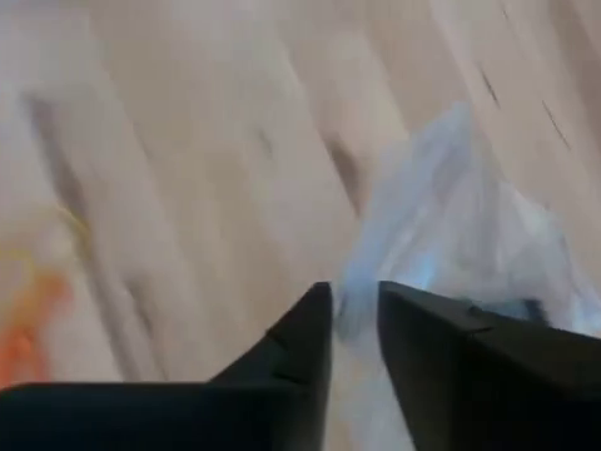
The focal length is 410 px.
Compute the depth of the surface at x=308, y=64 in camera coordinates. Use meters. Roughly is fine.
0.22 m
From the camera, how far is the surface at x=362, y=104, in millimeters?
216 mm
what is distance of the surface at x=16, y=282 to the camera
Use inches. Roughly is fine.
7 in
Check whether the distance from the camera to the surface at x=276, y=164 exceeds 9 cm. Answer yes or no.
Yes
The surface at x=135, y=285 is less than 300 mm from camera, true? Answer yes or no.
Yes
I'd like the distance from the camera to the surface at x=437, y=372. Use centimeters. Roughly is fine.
7 cm
